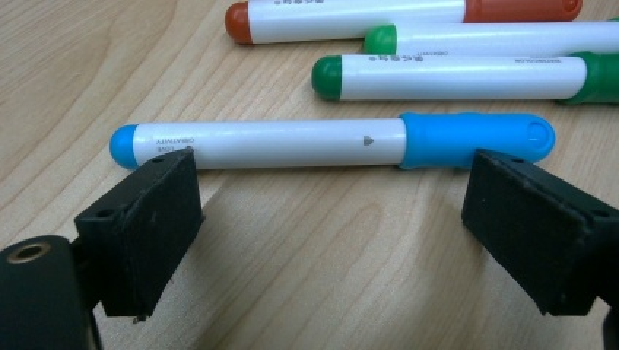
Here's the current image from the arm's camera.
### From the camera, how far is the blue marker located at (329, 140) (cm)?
9.3

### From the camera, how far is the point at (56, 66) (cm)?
12.3

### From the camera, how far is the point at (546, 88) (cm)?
10.4

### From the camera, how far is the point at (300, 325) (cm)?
8.6

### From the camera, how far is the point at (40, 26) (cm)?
13.1

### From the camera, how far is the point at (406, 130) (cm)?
9.3

